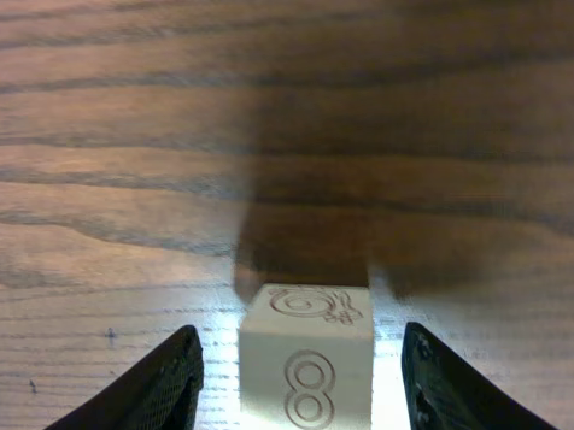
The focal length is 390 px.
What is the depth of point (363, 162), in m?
0.106
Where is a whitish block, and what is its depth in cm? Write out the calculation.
Position in the image: (306, 325)
Endpoints: (240, 358), (372, 358)
Span in the image = 372 − 240 = 132 px
Physical span ≈ 2.9 cm
Depth = focal length × physical span / span in the image = 390 × 2.9 / 132 = 8.6 cm
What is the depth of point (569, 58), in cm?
9.4
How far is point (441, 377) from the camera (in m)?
0.071
